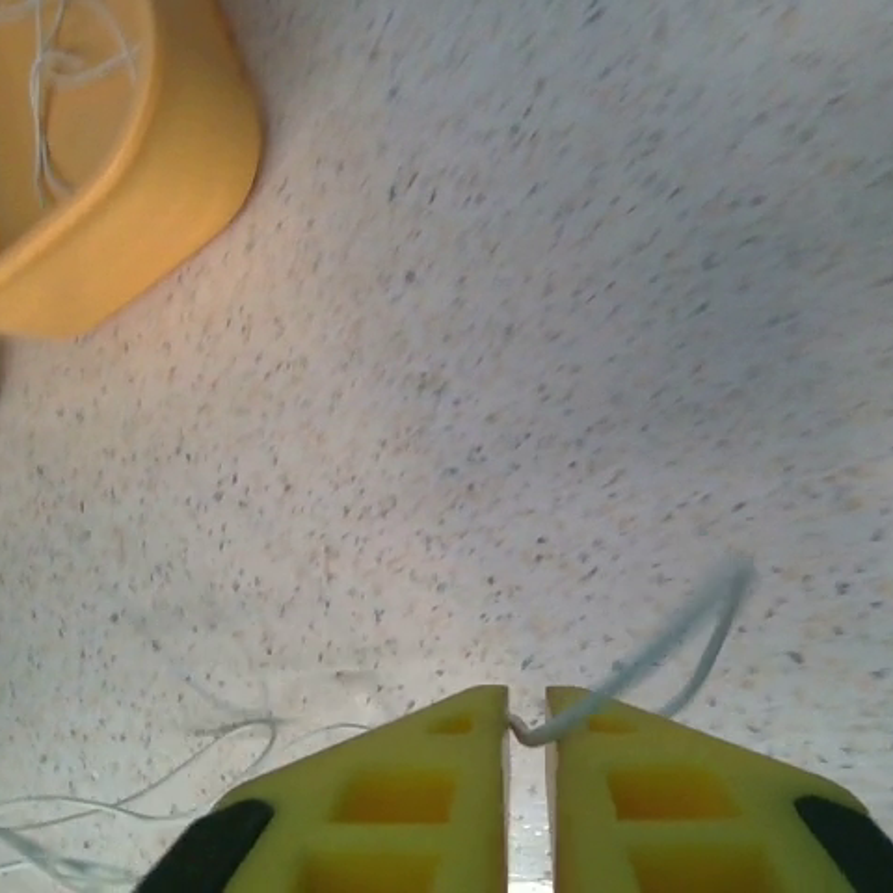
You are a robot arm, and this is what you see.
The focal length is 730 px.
Measured left/right from the fingertips, the orange bin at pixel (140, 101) sits 11 cm to the left.
In my own camera frame, to point at the orange bin I have to go up.
The remaining forward travel before the fingers are even with the orange bin is 16 cm.
